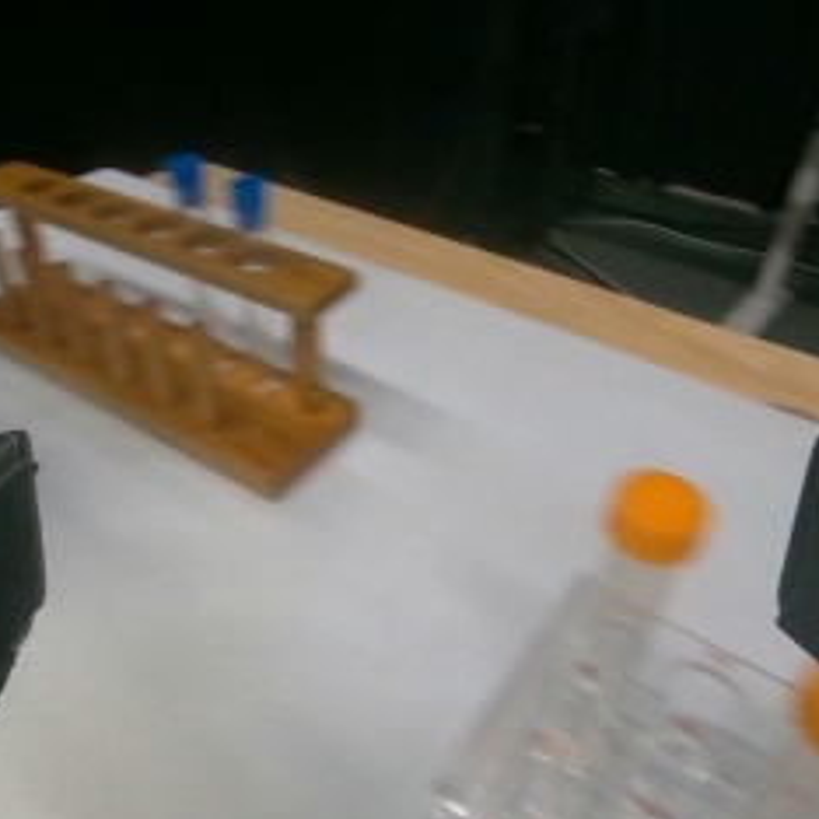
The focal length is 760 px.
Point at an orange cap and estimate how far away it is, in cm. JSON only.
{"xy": [659, 509], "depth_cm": 16.5}
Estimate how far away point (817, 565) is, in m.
0.081
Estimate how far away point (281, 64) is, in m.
1.631
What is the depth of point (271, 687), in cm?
26.7
